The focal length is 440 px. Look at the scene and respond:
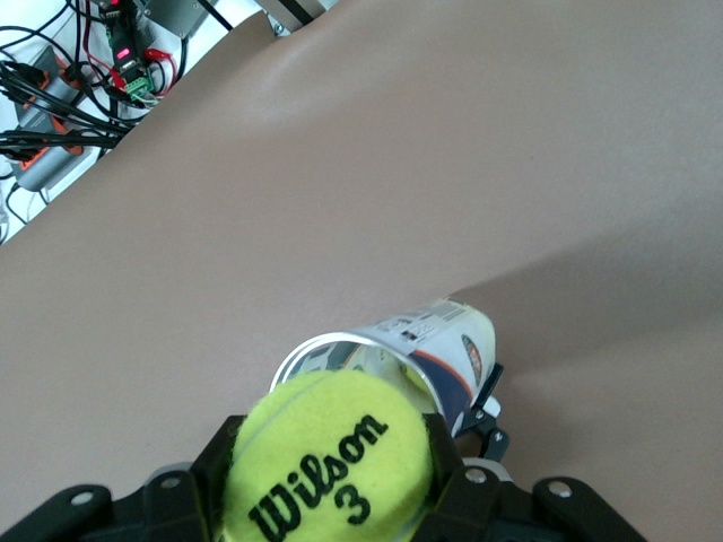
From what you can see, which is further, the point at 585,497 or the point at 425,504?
the point at 425,504

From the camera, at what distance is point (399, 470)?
123 millimetres

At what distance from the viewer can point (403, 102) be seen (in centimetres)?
37.2

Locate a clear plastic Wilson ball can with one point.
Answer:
[421,344]

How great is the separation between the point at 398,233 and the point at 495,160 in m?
0.098

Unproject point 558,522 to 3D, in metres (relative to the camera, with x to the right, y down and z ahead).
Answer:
(0.043, 0.055, 0.096)

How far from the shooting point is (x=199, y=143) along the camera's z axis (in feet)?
1.488

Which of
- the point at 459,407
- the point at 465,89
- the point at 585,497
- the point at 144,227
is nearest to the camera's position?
the point at 585,497

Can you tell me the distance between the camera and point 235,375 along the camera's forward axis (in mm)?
449

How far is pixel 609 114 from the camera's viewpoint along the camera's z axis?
12.45 inches

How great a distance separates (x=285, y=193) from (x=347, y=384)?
0.312 metres

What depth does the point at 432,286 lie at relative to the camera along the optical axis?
0.369 metres

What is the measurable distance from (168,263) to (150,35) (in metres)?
0.263

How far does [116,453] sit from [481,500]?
0.549 meters

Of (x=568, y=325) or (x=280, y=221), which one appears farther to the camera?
(x=280, y=221)

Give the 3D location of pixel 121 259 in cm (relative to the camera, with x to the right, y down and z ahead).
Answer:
(-28.2, -1.6, 50.4)

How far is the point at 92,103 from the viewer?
0.518 meters

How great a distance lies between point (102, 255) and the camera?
1.690 feet
